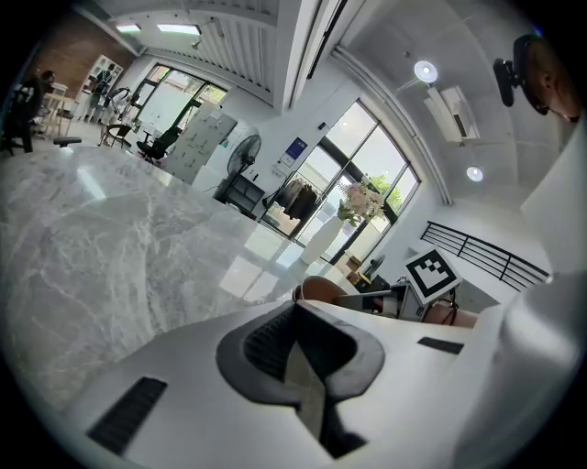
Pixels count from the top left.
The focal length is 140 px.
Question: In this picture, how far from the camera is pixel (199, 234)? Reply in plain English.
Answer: Its depth is about 24.3cm.

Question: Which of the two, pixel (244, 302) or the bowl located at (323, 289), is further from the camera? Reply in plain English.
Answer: The bowl located at (323, 289), by depth.

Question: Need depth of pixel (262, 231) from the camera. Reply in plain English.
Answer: About 51.9cm from the camera.

